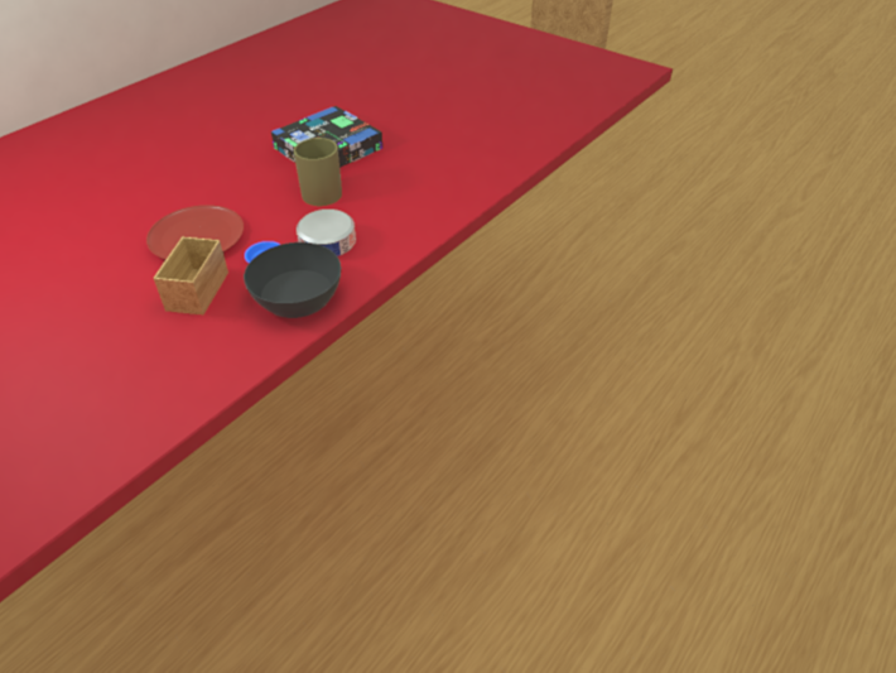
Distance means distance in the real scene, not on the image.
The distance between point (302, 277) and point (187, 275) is 16.7 cm.
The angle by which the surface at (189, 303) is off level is 90°.
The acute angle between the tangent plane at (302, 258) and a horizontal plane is 65°.
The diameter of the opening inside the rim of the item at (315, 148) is 6.3 cm.
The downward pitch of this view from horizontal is 44°.
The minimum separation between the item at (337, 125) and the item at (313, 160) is 1.9 cm.
